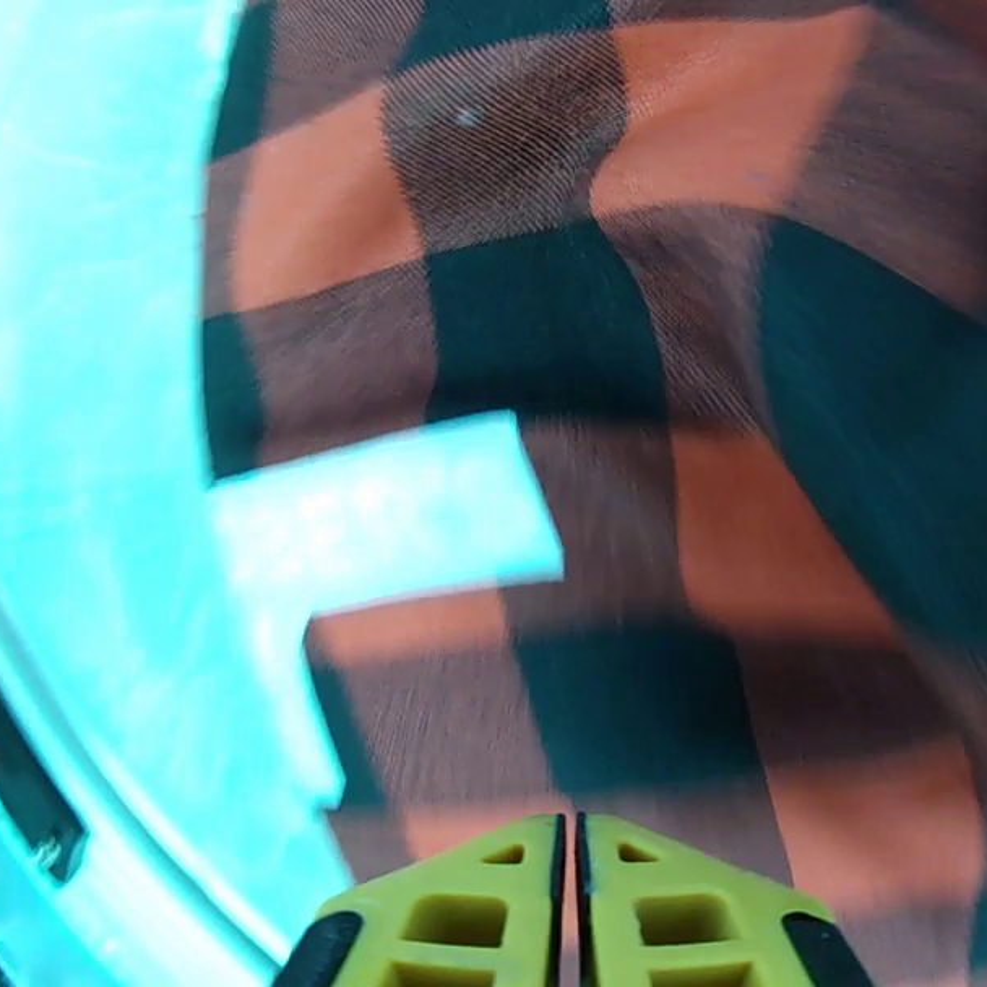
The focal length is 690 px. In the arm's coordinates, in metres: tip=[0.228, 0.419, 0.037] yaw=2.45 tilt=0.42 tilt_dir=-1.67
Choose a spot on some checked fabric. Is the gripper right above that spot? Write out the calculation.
Checked fabric: at (679, 534)
Where the gripper would land: (619, 750)
Error right in the picture ≈ 0.010 m
Error up in the picture ≈ 0.040 m
Picture right, in the arm's axes = (cos(yaw), sin(yaw)) = (cos(2.45), sin(2.45)) = (-0.770, 0.638)
Picture up, in the arm's axes = (-sin(yaw), cos(yaw)) = (-0.638, -0.770)
Move = error right · picture right + error up · picture up = 0.010 · (-0.770, 0.638) + 0.040 · (-0.638, -0.770) = (-0.033, -0.024) m
New position = tip + move = (0.228, 0.419) + (-0.033, -0.024) = (0.195, 0.395) m
Distance to move = √((-0.033)² + (-0.024)²) = 0.041 m
Lined up (within 0.02 m)? 0.041 ≥ 0.02, so no
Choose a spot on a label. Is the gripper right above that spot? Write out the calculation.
Label: at (387, 518)
Where the gripper would land: (619, 750)
Error right in the picture ≈ -0.042 m
Error up in the picture ≈ 0.041 m
Picture right, in the arm's axes = (cos(yaw), sin(yaw)) = (cos(2.45), sin(2.45)) = (-0.770, 0.638)
Picture up, in the arm's axes = (-sin(yaw), cos(yaw)) = (-0.638, -0.770)
Move = error right · picture right + error up · picture up = -0.042 · (-0.770, 0.638) + 0.041 · (-0.638, -0.770) = (0.006, -0.058) m
New position = tip + move = (0.228, 0.419) + (0.006, -0.058) = (0.234, 0.361) m
Distance to move = √(0.006² + (-0.058)²) = 0.058 m
Lined up (within 0.02 m)? 0.058 ≥ 0.02, so no
